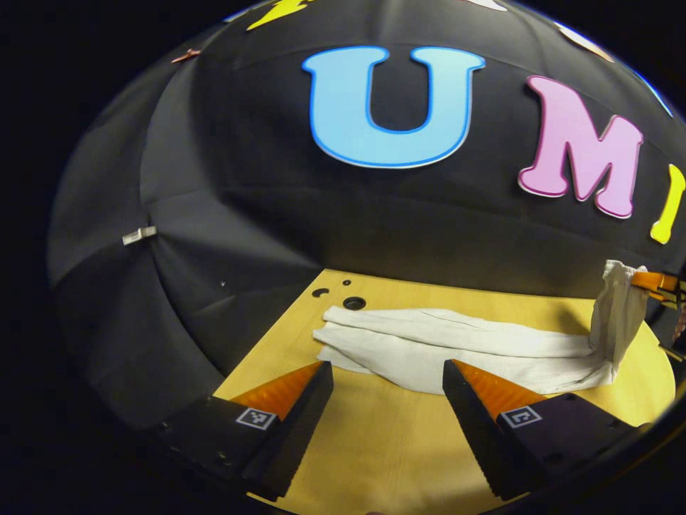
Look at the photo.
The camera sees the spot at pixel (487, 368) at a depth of 29 cm.
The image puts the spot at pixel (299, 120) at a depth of 36 cm.
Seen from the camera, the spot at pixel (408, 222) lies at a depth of 45 cm.
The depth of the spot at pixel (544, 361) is 26 cm.
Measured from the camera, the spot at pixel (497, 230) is 39 cm away.
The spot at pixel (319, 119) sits 35 cm from the camera.
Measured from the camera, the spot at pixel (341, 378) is 33 cm away.
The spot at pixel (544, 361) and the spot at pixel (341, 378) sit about 38 cm from each other.
